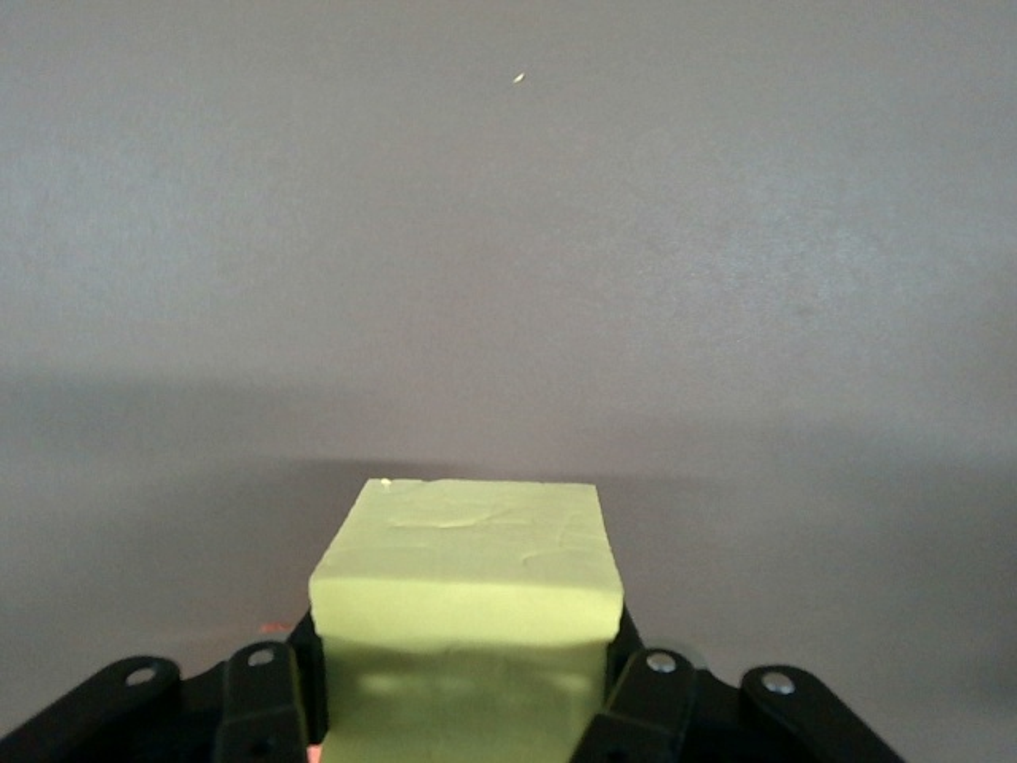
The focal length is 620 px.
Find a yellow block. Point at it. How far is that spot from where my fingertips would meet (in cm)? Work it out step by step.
Where the fingertips would meet: pixel (474, 621), depth ≈ 16.4 cm
Yellow block: pixel (467, 596), depth ≈ 12.1 cm
Forward = object depth - fingertip depth = 12.1 - 16.4 = -4.3 cm
Right of the fingertips ≈ 0.1 cm
Down from the fingertips ≈ -2.1 cm
Distance = √(forward² + right² + down²) = √((-4.3)² + 0.1² + (-2.1)²) = 4.8 cm
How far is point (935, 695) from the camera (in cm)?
29.2
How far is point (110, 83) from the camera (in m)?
0.24
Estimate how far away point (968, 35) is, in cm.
26.3
